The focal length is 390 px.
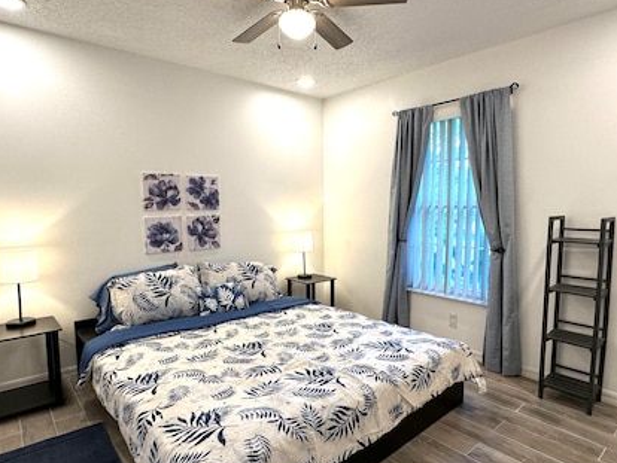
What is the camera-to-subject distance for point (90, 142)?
11.0ft

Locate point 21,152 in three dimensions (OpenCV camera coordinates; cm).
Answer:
(-213, -59, 307)

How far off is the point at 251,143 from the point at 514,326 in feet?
10.1

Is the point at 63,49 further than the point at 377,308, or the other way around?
the point at 377,308

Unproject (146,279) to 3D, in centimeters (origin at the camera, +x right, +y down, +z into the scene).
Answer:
(-131, 39, 326)

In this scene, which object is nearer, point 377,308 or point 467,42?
point 467,42

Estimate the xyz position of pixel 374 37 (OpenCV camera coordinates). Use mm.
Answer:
(525, -1500, 3048)

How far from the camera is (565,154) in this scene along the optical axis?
2829 millimetres

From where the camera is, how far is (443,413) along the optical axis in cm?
255

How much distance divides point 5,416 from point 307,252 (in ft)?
9.77

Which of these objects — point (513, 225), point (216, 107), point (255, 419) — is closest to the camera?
point (255, 419)

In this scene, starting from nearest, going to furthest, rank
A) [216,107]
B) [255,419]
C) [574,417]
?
[255,419] → [574,417] → [216,107]

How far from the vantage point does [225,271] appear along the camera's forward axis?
3665 mm

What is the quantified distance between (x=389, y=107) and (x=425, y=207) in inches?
44.1

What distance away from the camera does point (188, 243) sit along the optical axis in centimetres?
383

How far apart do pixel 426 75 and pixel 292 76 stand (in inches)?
51.7

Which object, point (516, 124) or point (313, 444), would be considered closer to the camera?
point (313, 444)

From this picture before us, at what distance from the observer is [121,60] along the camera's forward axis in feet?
11.4

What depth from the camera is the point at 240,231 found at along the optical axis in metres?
4.18

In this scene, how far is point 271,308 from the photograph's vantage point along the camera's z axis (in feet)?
11.3

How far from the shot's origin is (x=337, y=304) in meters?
4.84

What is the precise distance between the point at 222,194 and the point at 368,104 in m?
1.84

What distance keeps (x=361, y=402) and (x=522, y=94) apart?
2.66 metres
